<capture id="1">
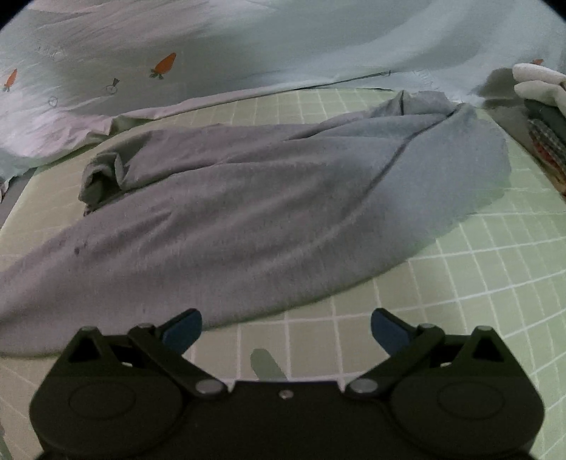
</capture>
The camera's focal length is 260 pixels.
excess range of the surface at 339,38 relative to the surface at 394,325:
10.0 inches
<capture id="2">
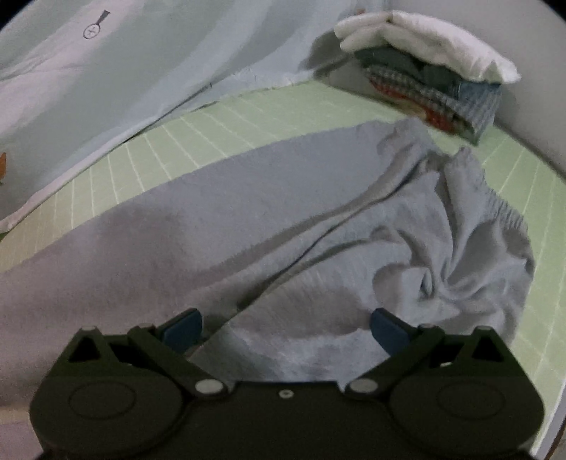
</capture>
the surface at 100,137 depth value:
13.3 inches
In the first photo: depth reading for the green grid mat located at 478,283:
8.0 inches
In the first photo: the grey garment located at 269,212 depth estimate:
10.2 inches
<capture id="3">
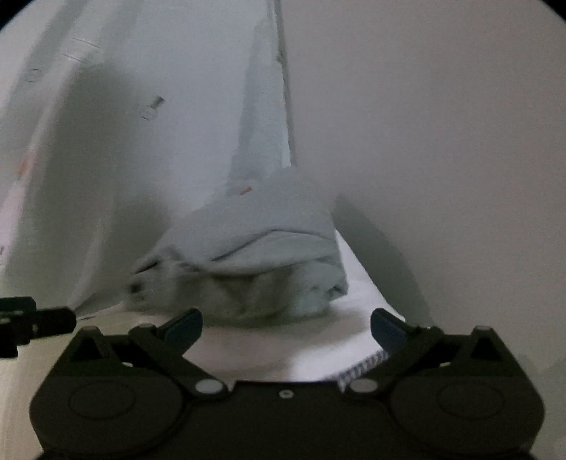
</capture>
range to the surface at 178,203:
19.7 inches
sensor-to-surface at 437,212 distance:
8.9 inches
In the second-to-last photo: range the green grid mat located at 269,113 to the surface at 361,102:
6.9 inches
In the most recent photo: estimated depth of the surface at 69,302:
17.9 inches
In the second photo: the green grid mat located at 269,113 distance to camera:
15.5 inches
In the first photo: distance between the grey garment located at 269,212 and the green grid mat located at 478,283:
8.6 inches
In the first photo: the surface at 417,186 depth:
10.5 inches
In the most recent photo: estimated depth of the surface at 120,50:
11.9 inches
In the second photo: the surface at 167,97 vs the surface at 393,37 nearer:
the surface at 393,37
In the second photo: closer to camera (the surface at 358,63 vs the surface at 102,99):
the surface at 102,99
